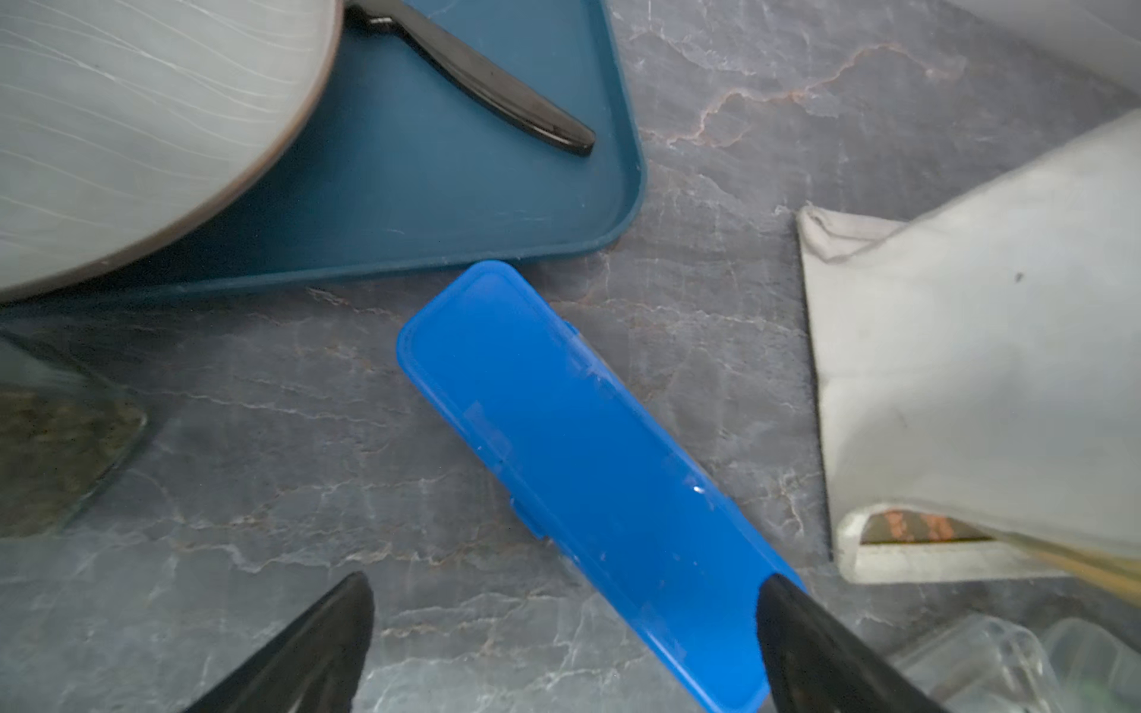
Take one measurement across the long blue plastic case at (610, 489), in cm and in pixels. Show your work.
Real span ~ 5.0 cm
Endpoints: (553, 542), (669, 436)
Span in pixels = sqrt((669 - 553)**2 + (542 - 436)**2) = 157 px
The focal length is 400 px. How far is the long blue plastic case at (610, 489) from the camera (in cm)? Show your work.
Depth = focal length * real span / span in pixels = 400 * 5.0 / 157 = 12.7 cm
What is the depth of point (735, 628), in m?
0.13
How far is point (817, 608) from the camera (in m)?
0.08
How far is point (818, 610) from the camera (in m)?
0.08
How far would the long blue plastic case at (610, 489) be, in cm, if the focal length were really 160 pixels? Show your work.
Depth = focal length * real span / span in pixels = 160 * 5.0 / 157 = 5.1 cm
